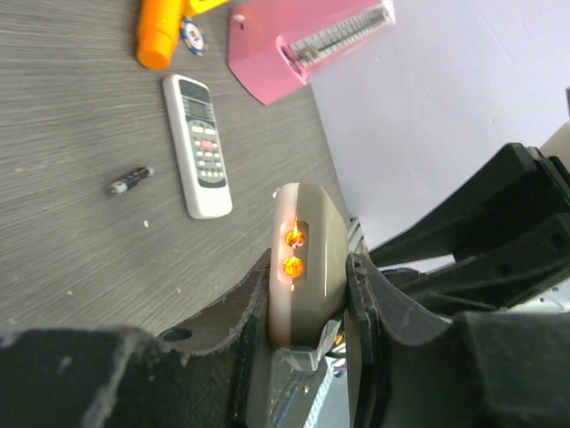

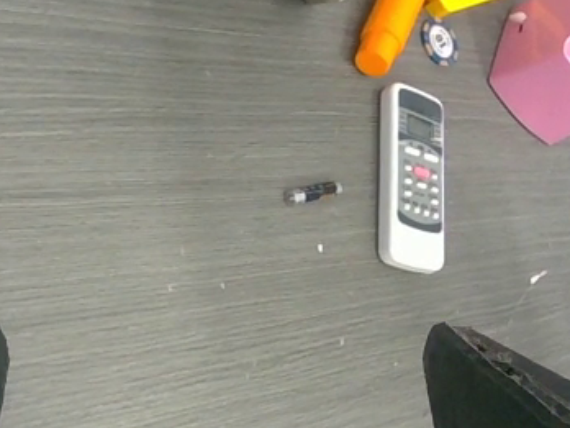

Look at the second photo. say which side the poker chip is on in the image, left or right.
Right
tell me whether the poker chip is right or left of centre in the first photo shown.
Left
